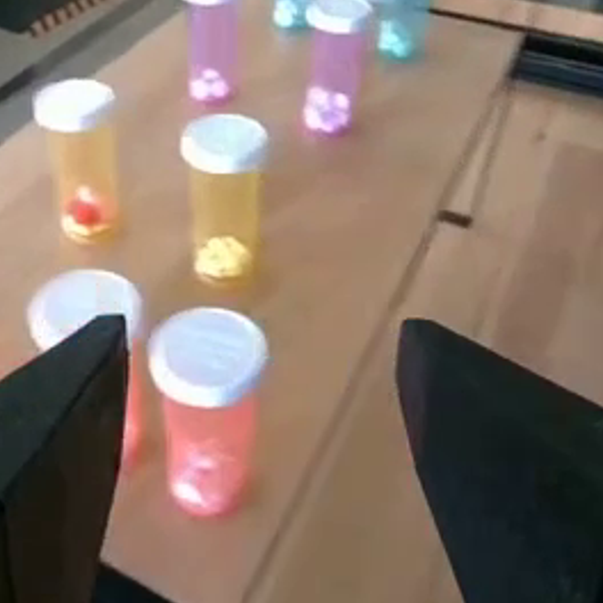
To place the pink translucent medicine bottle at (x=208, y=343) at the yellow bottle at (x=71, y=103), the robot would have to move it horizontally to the left in the image.
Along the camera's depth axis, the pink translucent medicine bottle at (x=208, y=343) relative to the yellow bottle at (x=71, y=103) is closer.
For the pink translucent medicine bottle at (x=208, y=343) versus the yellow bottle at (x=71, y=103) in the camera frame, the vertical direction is down.
